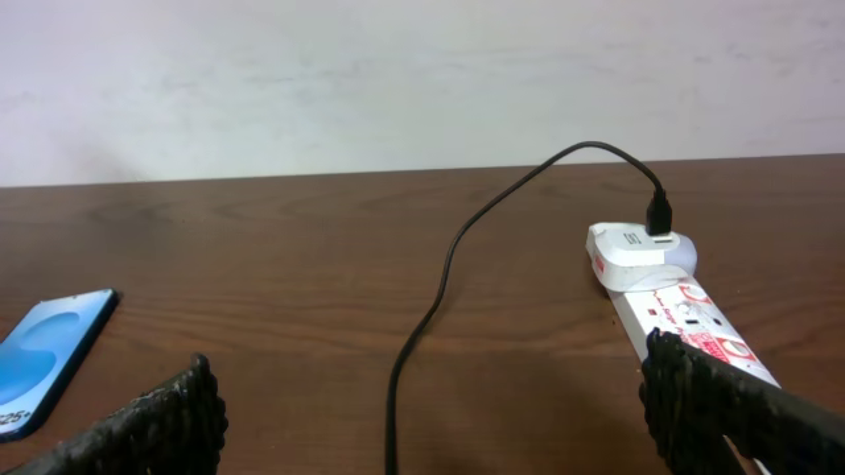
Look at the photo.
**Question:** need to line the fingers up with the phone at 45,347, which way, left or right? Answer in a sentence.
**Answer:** For the phone at 45,347, it's left.

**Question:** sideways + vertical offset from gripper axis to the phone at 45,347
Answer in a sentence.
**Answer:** Shift 12.1 in to the left and 6.2 in down.

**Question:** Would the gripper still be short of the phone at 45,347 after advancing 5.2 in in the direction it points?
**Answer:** yes

